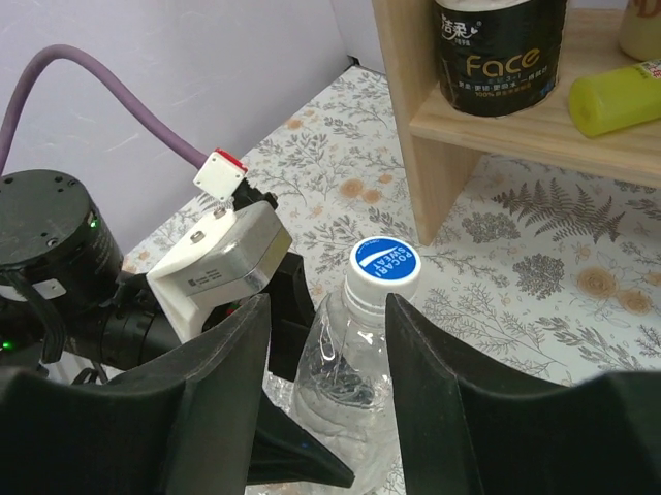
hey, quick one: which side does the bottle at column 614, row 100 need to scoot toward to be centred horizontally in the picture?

left

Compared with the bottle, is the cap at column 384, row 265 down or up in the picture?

down

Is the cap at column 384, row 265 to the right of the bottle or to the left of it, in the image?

left

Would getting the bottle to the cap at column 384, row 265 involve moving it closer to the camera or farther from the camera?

closer

